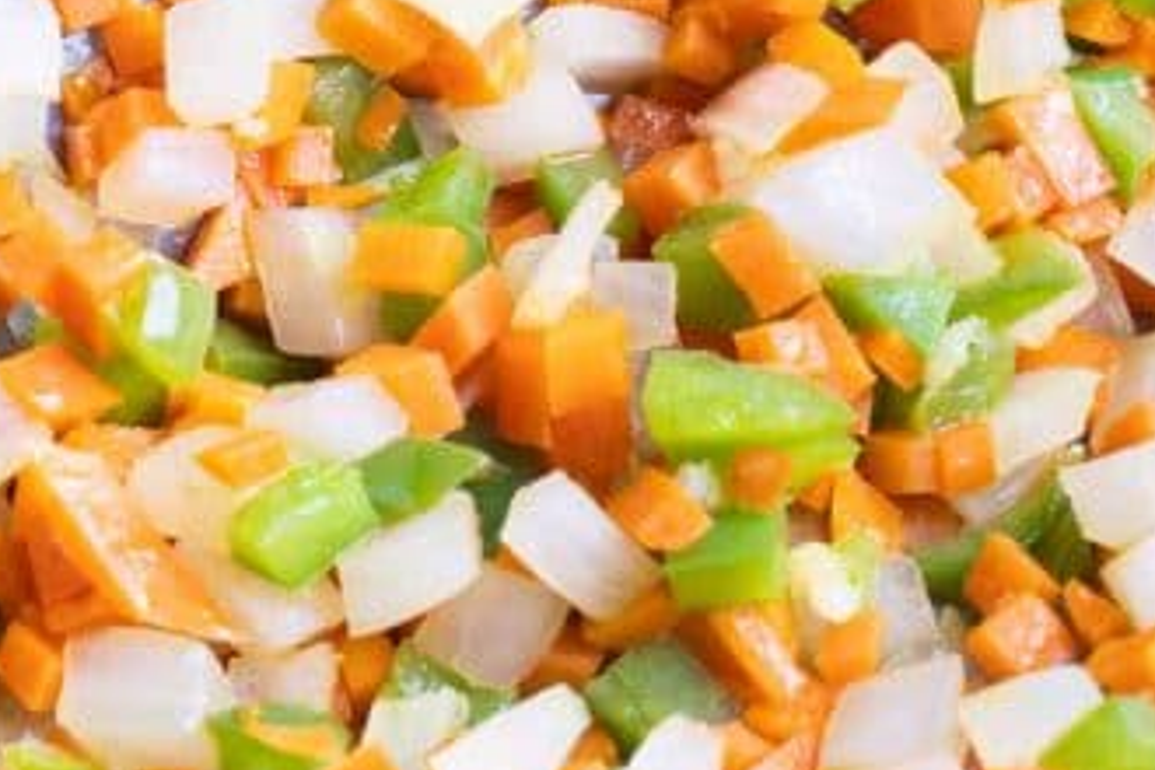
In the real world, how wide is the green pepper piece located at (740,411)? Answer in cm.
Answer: The real width of the green pepper piece located at (740,411) is roughly 0.6 cm.
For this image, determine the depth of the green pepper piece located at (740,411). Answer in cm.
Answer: Along the camera's viewing axis, the green pepper piece located at (740,411) is 40.9 cm out.
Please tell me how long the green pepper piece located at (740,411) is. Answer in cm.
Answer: From one end to the other, the green pepper piece located at (740,411) is roughly 1.4 cm.
